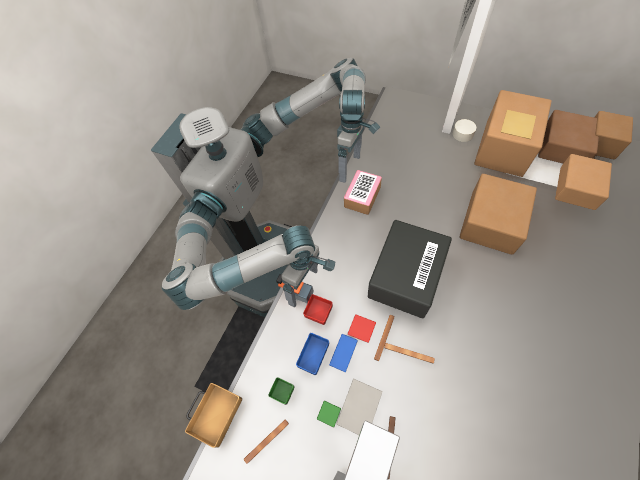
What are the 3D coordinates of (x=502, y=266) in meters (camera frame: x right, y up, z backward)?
(0.732, -0.106, -1.460)

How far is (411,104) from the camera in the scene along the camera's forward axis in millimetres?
1935

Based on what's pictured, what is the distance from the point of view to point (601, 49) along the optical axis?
2242 mm

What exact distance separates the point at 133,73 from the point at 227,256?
1.196m

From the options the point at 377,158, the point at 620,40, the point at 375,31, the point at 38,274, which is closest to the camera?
the point at 377,158

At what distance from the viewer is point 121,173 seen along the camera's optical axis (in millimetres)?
2256

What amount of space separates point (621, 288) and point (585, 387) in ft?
1.399

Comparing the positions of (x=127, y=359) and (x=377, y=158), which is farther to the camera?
(x=127, y=359)

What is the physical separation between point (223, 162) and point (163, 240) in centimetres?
155.4

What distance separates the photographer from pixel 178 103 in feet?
8.230

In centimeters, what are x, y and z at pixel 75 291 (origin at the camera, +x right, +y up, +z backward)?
(-149.3, -31.4, -222.2)

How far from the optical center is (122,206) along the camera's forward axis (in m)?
2.346

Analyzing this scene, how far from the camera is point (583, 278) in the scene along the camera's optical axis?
1.410 meters

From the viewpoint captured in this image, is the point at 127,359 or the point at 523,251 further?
the point at 127,359

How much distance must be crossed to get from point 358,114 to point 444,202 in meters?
0.698

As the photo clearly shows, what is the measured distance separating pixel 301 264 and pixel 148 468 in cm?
178.1

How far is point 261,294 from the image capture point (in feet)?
6.925

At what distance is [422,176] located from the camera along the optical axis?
1704 mm

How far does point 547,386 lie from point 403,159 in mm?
1095

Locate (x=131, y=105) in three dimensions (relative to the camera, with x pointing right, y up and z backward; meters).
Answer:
(-1.121, 0.800, -2.165)

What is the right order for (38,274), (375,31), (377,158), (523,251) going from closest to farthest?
(523,251) → (377,158) → (38,274) → (375,31)

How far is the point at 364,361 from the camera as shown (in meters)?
1.328
